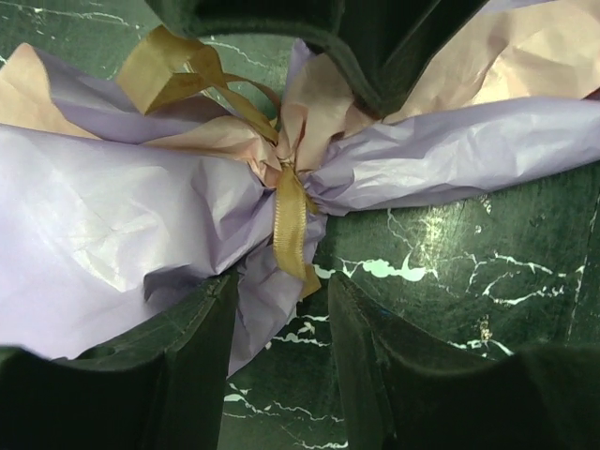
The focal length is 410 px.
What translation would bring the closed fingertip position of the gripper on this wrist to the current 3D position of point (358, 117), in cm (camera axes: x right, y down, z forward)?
(2.9, -5.9, 0.1)

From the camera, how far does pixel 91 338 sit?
120 millimetres

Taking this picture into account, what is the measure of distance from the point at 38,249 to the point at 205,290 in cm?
5.5

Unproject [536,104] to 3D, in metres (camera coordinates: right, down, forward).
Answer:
(0.081, -0.041, 0.140)

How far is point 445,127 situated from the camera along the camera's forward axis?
0.479 ft

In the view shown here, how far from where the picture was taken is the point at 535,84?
14.7cm

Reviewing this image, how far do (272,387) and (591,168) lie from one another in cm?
18.2

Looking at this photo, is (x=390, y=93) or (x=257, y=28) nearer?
(x=257, y=28)

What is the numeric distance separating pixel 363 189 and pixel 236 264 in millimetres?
53

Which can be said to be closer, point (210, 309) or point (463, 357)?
point (463, 357)

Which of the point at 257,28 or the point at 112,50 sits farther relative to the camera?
the point at 112,50

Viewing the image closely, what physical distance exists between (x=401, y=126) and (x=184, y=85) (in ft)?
0.26

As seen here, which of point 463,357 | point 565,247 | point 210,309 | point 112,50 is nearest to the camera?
point 463,357

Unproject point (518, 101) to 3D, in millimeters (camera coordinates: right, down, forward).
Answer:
(76, -43, 142)

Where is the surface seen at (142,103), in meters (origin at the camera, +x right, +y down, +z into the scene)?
(-0.044, -0.034, 0.112)

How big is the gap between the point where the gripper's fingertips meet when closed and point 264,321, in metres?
0.02

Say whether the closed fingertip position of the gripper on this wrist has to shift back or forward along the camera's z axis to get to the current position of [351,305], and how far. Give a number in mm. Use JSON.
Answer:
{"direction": "back", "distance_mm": 44}

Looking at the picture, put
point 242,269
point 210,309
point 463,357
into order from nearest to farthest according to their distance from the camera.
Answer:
point 463,357 → point 210,309 → point 242,269

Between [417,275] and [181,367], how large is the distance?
0.474 feet

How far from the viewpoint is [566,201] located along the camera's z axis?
18.9 cm

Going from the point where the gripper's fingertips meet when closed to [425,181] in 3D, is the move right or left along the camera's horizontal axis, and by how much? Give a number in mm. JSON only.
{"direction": "right", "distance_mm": 52}

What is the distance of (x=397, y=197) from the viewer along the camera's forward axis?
15.0 centimetres

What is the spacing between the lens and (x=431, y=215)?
0.19 meters

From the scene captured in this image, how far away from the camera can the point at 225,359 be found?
4.67 inches

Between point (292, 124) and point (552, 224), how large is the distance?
13.2 centimetres

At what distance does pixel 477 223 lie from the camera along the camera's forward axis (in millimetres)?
192

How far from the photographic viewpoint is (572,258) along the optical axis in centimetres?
18.8
